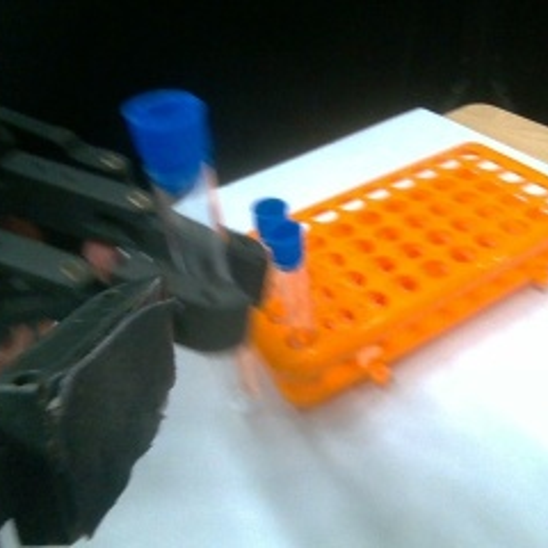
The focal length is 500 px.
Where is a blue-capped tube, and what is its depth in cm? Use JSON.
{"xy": [163, 113], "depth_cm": 11.1}
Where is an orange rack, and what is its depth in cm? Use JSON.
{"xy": [455, 231], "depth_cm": 31.9}
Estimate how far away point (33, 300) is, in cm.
12.5
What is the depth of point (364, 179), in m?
0.469
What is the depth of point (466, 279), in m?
0.288
